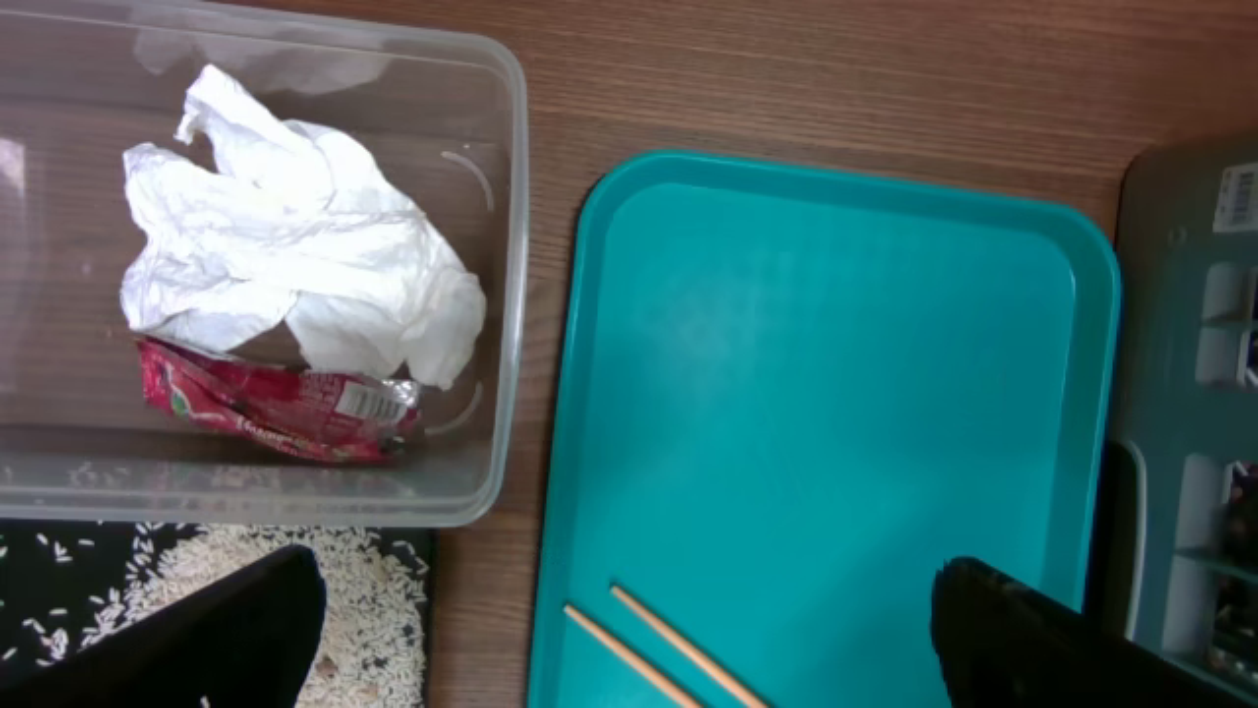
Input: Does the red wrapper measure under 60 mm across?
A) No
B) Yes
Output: B)
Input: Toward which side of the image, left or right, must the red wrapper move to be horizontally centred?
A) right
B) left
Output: A)
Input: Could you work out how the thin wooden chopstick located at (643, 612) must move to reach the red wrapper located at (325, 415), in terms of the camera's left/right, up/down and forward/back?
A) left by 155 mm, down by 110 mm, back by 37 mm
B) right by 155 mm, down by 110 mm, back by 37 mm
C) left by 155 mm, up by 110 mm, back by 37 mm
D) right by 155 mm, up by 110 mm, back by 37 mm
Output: C)
